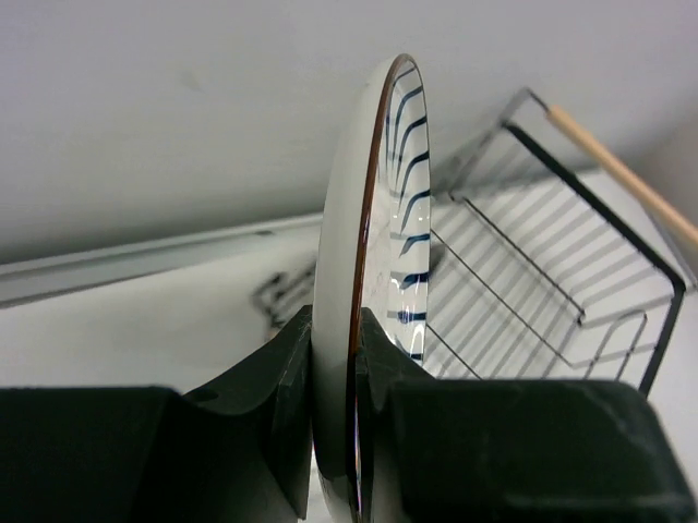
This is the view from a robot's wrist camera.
What's the range from the camera to the surface at (488, 121)? Roughly is fine. -> 55 cm.
distance from camera to the surface at (19, 44)? Roughly is fine. -> 25 cm from the camera.
Which one's nearer, the surface at (470, 130) or the surface at (144, 215)? -> The surface at (144, 215).
